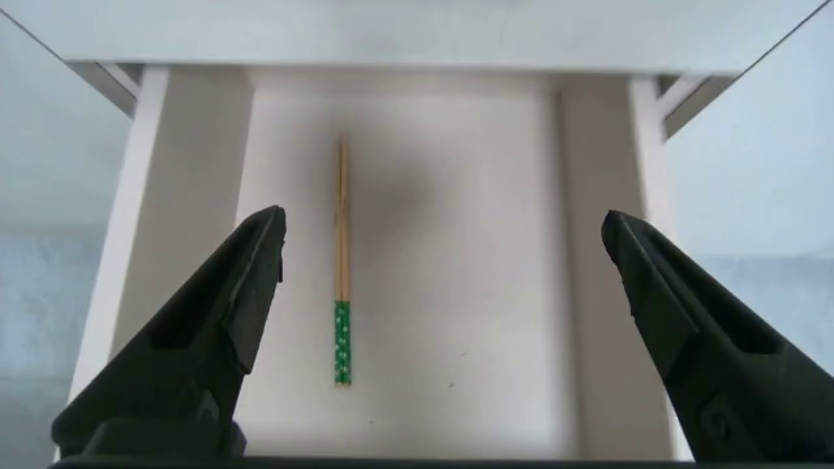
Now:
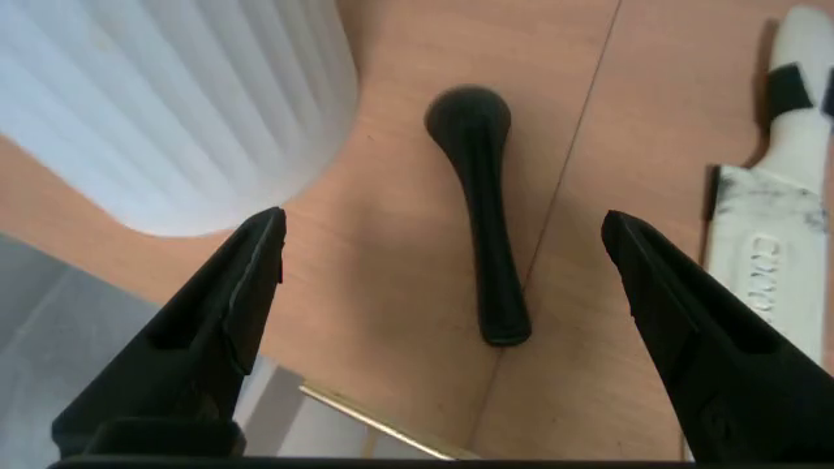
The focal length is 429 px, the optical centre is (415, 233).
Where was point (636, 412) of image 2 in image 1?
out of view
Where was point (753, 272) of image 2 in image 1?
out of view
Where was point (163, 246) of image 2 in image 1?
out of view
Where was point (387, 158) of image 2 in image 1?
out of view
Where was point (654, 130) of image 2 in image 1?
out of view
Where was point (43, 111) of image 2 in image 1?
out of view
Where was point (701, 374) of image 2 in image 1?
on the gripper
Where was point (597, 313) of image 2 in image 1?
out of view
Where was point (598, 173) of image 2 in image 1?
out of view
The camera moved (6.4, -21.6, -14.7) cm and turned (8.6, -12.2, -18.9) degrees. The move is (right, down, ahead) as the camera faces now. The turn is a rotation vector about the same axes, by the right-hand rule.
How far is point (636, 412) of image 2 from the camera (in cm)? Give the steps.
Same point in image 1: out of view, so can't triangulate
Estimated depth ≈ 19.4 cm
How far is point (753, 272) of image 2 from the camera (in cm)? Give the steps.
Same point in image 1: out of view, so can't triangulate
Estimated depth ≈ 20.6 cm
